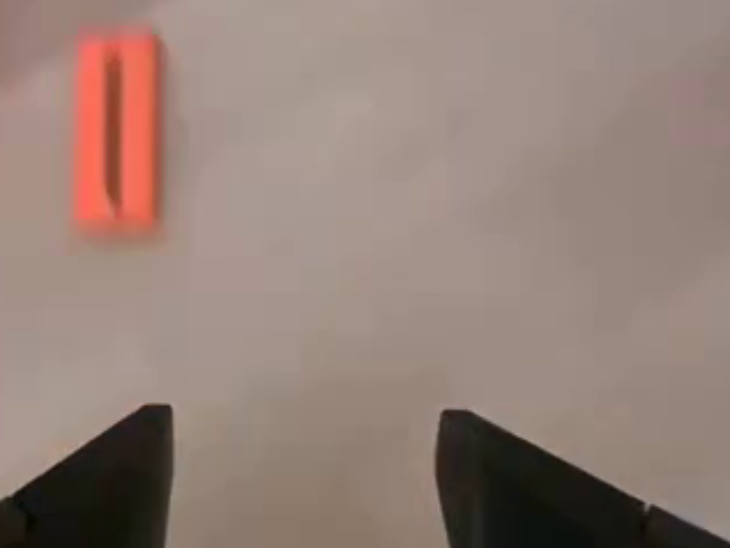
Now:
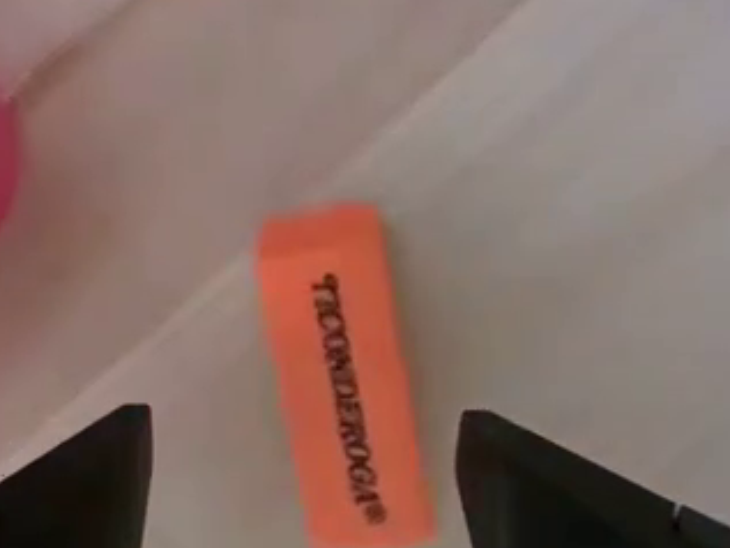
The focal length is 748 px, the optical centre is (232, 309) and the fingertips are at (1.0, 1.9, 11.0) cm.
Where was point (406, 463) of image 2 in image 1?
[144, 178]
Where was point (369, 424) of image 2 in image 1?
[124, 147]
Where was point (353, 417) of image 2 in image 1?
[114, 142]
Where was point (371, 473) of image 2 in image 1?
[120, 177]
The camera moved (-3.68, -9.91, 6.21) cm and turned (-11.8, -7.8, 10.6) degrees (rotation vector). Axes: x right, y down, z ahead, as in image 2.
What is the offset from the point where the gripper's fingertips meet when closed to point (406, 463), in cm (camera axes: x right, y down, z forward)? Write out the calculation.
In image 1: (144, 178)
Lens distortion: small
With the camera's turn undone = (144, 178) rotated by (11.8, 7.8, -10.6) degrees = (206, 24)
Shift in y = 24 - 463 = -439 px
Pixels from centre = 24 - 309 = -285 px
Depth = (focal length * move down - pixels from centre * move ahead) / shift = (748 * (-9.91) - (-285) * 6.21) / (-439) = (-7412.68 - (-1769.85)) / (-439) = -5642.83 / (-439) = 12.9 cm
Right of the camera = (x - centre x) * depth / focal length = (406 - 232) * 12.9 / 748 = 3.0 cm
Down from the camera = (y - centre y) * depth / focal length = (463 - 309) * 12.9 / 748 = 2.7 cm
Offset = (right, down, depth) - fingertips = (3.0, 2.7, 12.9) - (1.0, 1.9, 11.0) = (2.0, 0.8, 1.9) cm
If I closed now, would that point be between the fingertips? maybe
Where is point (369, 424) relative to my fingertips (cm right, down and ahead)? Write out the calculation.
In image 1: (124, 147)
Lens distortion: small
With the camera's turn undone = (124, 147) rotated by (11.8, 7.8, -10.6) degrees = (179, -5)
Shift in y = -5 - 424 = -429 px
Pixels from centre = -5 - 309 = -314 px
Depth = (focal length * move down - pixels from centre * move ahead) / shift = (748 * (-9.91) - (-314) * 6.21) / (-429) = (-7412.68 - (-1949.94)) / (-429) = -5462.74 / (-429) = 12.7 cm
Right of the camera = (x - centre x) * depth / focal length = (369 - 232) * 12.7 / 748 = 2.3 cm
Down from the camera = (y - centre y) * depth / focal length = (424 - 309) * 12.7 / 748 = 2.0 cm
Offset = (right, down, depth) - fingertips = (2.3, 2.0, 12.7) - (1.0, 1.9, 11.0) = (1.3, 0.1, 1.7) cm
If I closed now, would that point be between the fingertips? no
